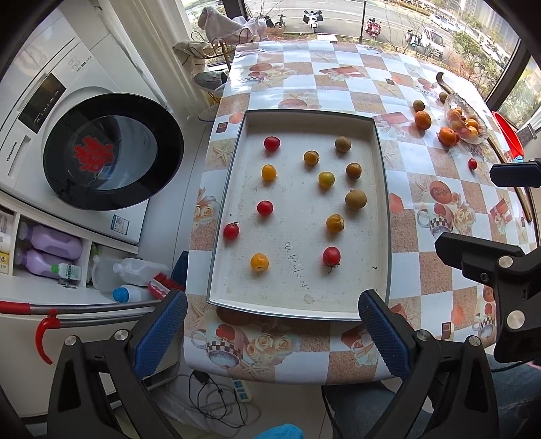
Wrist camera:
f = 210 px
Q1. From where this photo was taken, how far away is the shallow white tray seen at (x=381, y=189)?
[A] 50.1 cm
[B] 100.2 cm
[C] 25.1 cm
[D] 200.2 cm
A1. C

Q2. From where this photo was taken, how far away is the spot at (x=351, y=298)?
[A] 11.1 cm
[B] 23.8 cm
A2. B

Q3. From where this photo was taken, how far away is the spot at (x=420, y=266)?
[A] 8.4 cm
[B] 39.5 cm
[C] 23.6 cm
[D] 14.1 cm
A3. C

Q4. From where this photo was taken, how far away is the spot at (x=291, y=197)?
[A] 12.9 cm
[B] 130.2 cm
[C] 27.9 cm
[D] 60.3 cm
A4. C

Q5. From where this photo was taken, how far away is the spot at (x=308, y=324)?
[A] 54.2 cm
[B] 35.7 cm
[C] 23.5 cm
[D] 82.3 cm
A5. C

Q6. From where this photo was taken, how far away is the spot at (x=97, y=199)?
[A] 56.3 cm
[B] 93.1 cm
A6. A

